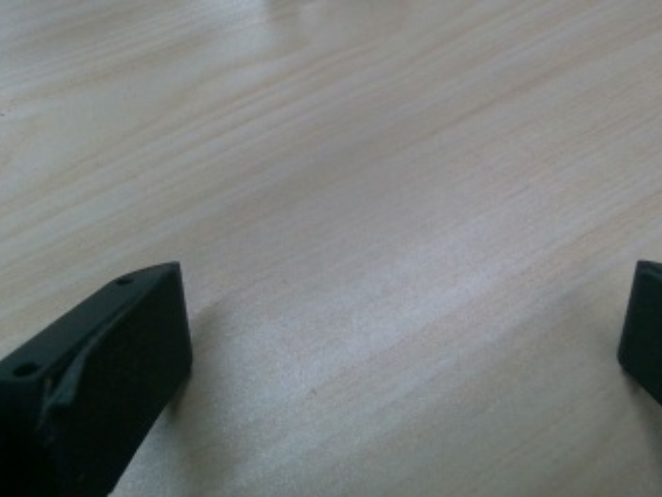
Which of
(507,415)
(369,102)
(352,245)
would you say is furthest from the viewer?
(369,102)

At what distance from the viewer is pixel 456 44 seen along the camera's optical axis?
0.142 m

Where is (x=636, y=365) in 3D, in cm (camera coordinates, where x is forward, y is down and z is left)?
(8.8, 2.4, -6.3)

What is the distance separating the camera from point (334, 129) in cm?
12.9

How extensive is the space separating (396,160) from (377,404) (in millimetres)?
65

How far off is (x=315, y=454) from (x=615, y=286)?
0.079m

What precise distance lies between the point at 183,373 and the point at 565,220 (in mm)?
98

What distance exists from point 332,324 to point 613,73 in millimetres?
117

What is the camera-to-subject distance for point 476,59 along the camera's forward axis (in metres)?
0.139

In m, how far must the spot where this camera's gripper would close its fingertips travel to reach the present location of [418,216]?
0.017

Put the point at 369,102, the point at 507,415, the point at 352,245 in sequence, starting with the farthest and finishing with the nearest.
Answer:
the point at 369,102, the point at 352,245, the point at 507,415

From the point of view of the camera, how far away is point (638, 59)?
136 millimetres

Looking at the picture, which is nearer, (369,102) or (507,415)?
(507,415)

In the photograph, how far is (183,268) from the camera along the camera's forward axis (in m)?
0.112

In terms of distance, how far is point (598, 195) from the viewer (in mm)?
115

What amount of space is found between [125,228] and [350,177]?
0.060 m

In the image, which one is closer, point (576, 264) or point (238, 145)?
point (576, 264)

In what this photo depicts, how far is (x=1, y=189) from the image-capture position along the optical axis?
126 millimetres

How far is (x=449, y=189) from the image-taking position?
0.118m

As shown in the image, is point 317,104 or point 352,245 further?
point 317,104

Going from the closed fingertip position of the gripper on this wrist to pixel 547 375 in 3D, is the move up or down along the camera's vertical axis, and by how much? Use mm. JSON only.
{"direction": "down", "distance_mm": 20}

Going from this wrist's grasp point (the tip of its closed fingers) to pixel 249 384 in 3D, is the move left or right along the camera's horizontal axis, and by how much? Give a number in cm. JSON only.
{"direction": "left", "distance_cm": 3.5}

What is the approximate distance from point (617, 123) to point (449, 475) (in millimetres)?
108

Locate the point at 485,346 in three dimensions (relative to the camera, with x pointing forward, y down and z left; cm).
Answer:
(9.9, 2.2, -3.5)

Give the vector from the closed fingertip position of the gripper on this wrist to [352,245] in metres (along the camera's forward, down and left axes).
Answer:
(0.000, -0.008, 0.012)

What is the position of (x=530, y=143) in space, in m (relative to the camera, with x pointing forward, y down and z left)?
(0.123, -0.030, -0.057)

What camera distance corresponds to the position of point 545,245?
10.9cm
